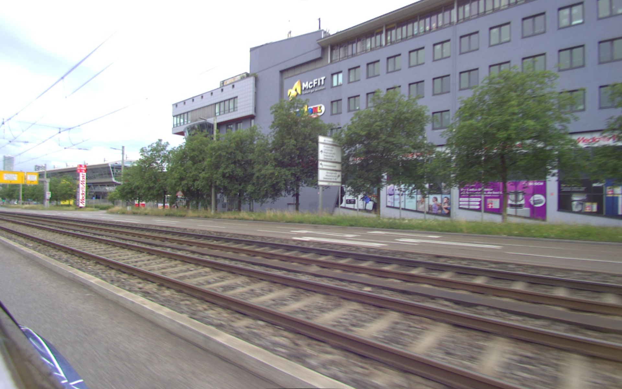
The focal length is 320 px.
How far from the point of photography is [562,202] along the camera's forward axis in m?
27.1

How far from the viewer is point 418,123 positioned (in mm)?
23520

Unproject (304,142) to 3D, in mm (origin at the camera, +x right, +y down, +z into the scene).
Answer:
(-158, -4272, 27940)

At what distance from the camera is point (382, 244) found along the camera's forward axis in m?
11.4

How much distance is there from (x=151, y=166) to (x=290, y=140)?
27.3 m

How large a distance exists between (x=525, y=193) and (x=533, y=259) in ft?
80.1

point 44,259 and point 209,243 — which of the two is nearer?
point 44,259

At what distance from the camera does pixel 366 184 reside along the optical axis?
24209mm

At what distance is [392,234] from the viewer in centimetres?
1696

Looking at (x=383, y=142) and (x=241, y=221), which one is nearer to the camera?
(x=383, y=142)

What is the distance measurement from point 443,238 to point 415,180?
8.90 m

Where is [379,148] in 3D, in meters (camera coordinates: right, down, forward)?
(5.07, -3.00, 22.44)

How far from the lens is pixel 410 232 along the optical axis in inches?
743

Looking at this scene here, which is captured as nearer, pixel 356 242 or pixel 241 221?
pixel 356 242

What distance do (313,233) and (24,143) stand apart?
22.7m

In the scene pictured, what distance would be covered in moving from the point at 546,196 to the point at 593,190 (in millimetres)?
3037

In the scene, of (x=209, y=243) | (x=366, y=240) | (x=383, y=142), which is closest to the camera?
(x=209, y=243)

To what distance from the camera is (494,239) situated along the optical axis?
14.9m

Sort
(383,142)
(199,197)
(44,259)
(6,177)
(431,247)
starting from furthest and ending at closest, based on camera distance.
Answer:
(6,177)
(199,197)
(383,142)
(431,247)
(44,259)

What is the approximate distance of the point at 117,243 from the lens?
11135 millimetres

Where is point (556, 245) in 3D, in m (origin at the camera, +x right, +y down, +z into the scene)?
(9.82, 1.98, 12.68)

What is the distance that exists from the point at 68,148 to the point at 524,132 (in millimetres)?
31626

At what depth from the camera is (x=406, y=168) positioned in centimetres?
2415
